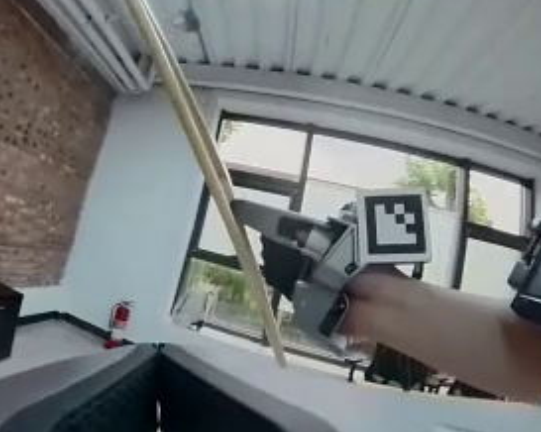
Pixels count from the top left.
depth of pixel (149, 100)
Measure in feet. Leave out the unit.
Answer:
9
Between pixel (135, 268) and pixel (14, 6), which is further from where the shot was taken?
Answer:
pixel (135, 268)
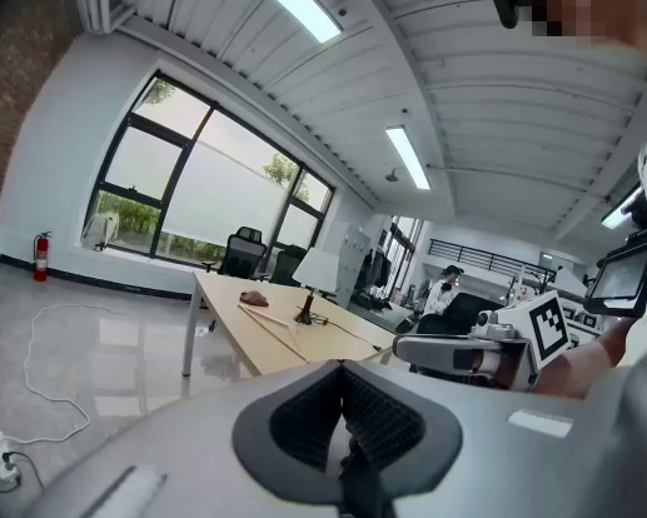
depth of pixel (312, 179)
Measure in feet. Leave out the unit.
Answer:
11
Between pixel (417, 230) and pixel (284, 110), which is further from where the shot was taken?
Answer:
pixel (417, 230)
